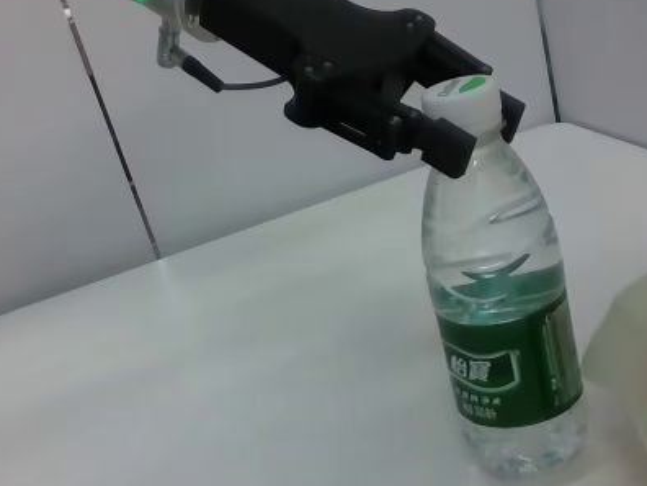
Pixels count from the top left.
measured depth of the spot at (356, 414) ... 0.556 metres.
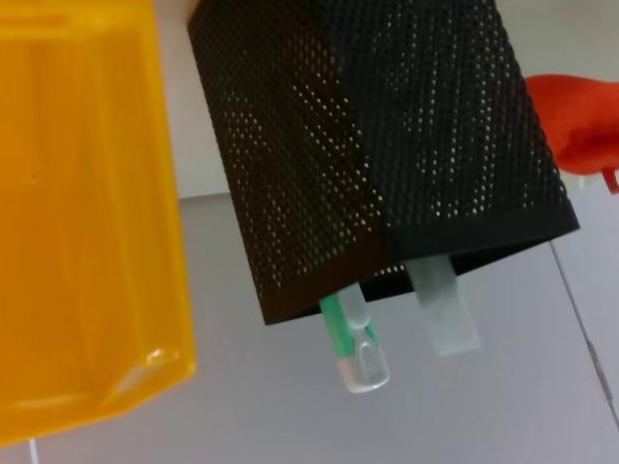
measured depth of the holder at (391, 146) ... 0.153 metres.
